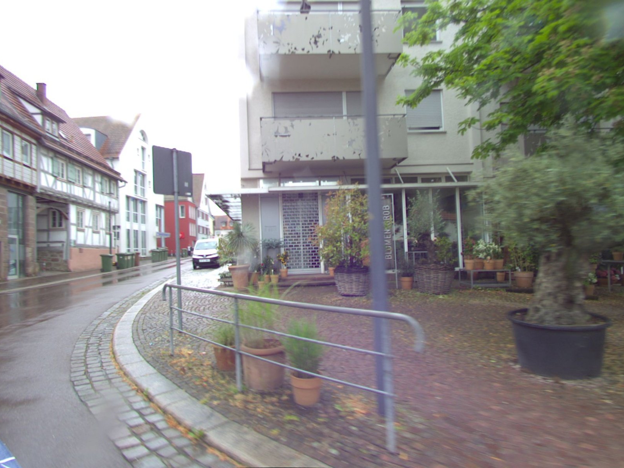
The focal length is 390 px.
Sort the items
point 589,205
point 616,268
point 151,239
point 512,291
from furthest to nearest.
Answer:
point 151,239, point 616,268, point 512,291, point 589,205

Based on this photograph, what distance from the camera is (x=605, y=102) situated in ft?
18.9

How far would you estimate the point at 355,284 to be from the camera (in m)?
8.23

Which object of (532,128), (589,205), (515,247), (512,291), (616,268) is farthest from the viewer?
(532,128)

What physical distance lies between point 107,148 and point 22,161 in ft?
61.0

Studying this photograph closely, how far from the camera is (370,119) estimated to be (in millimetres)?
3193

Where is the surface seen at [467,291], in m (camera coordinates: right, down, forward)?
(3.10, 1.12, 8.04)

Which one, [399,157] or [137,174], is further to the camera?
[137,174]

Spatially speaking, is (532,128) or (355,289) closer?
(355,289)

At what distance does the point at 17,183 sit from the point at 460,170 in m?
20.0

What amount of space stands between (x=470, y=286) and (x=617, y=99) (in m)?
4.64

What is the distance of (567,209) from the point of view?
4118 millimetres

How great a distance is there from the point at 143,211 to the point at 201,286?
110 ft

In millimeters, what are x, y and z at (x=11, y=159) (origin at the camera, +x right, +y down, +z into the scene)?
(-14211, -3446, 17435)

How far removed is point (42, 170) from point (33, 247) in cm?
412

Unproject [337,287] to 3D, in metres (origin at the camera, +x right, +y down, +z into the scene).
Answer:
(0.65, 1.36, 10.26)

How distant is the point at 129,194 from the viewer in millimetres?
37227

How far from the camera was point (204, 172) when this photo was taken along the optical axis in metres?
69.8

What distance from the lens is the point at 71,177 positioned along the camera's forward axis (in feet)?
75.7

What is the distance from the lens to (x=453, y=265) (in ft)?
26.7

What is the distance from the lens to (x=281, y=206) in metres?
11.6

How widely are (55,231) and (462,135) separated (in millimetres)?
23286

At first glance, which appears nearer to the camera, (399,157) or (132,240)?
(399,157)
